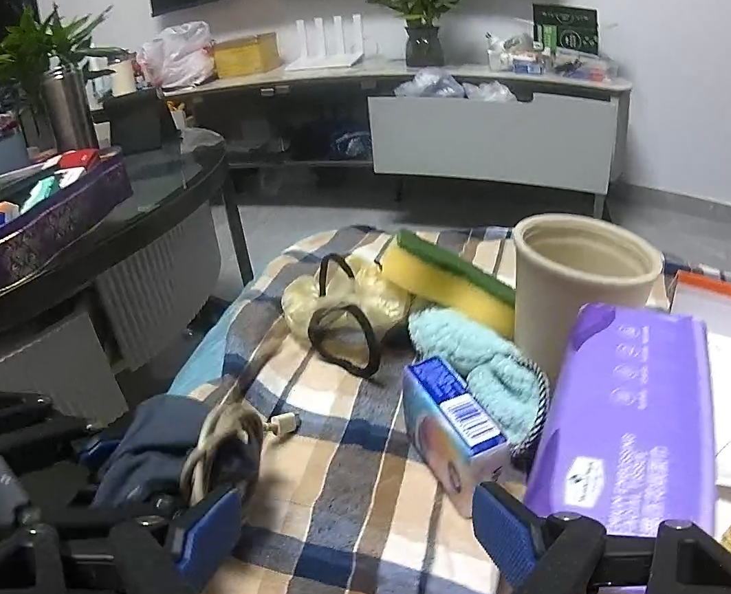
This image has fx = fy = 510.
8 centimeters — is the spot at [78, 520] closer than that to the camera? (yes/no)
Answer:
No.
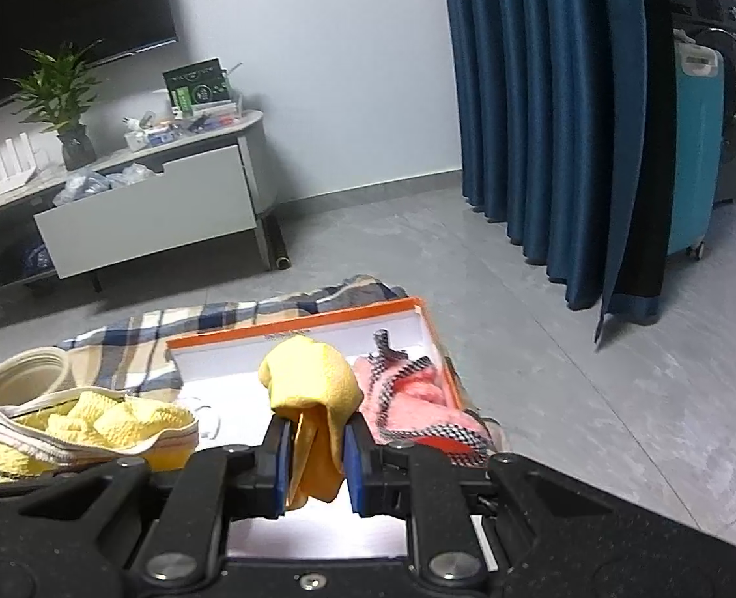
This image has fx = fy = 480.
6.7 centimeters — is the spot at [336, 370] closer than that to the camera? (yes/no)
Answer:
No.
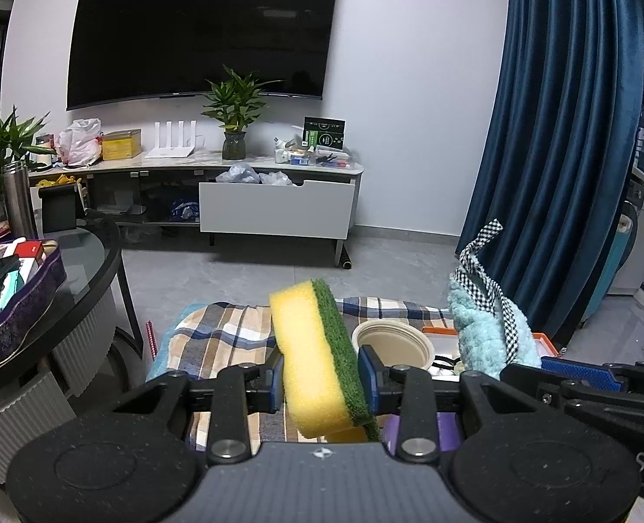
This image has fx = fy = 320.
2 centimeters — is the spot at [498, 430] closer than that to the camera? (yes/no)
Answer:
No.
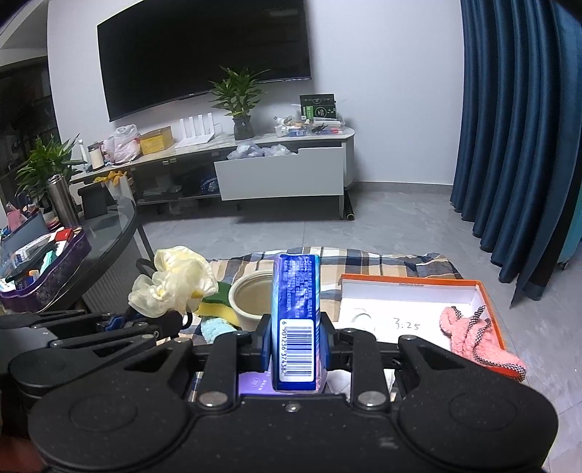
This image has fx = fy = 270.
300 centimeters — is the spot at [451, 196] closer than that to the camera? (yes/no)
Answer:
Yes.
